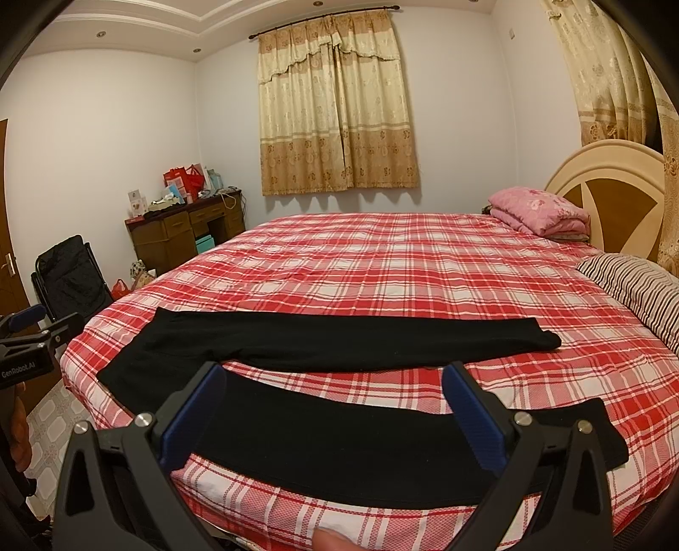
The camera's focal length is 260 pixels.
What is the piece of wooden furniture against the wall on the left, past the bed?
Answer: It is a brown wooden desk with things on top.
Taking depth into account, what's the distance between the pants near 340,339 and pixel 385,78? Use a full sentence.
Answer: The 3D distance between the pants near 340,339 and pixel 385,78 comes to 237 centimeters.
the depth at pixel 183,146? Use a full sentence.
Answer: Seen from the camera, pixel 183,146 lies at a depth of 223 centimeters.
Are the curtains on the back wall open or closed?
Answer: The curtains on the back wall are closed.
If I'm looking through this camera, how far away is pixel 375,440? Use a full sentence.
Answer: The z-distance from the camera to pixel 375,440 is 26 centimeters.
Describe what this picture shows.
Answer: A gripper is held over a bed with a red and white plaid sheet, where a pair of black pants is laid out, in a white-walled bedroom with a wooden desk and patterned curtains.
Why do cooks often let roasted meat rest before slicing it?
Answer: So it keeps more of its juices.
Could you check if the pants near 340,339 is closer to the camera than 19 centimeters? True or false?
Answer: false
